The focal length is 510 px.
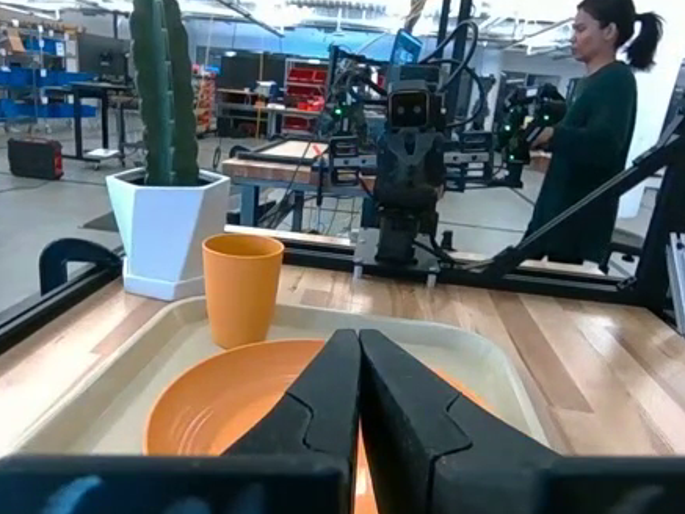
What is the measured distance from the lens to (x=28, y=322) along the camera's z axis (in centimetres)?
49.5

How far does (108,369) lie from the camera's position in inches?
16.16

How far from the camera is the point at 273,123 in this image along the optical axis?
5015 millimetres

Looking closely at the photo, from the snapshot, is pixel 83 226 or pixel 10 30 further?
pixel 10 30

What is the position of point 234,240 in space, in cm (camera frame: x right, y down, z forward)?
(-11.1, -1.7, 51.5)

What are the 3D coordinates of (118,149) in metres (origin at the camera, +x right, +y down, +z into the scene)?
(-2.711, -1.297, 6.002)

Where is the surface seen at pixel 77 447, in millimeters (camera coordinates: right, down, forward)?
(-186, 134, 343)

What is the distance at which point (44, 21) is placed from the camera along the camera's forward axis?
4618 mm

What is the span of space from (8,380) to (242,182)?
4.745 ft

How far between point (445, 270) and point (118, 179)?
0.466 m

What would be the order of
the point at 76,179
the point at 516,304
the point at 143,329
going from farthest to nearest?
the point at 76,179 → the point at 516,304 → the point at 143,329

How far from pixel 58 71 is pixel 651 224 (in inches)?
219.40

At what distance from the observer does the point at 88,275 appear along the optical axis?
2.041ft

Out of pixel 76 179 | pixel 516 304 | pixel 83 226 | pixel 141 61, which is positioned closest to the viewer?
pixel 141 61

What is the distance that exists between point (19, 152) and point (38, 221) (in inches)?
68.54

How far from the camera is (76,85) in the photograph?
4916 mm

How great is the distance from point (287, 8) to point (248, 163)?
3578mm

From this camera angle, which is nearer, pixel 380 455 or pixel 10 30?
pixel 380 455

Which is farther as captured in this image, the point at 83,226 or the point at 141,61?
the point at 83,226

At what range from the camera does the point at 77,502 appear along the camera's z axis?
3.4cm

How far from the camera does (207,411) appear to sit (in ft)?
1.258

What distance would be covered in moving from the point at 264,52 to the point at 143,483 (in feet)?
17.400

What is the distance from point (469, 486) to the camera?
51mm
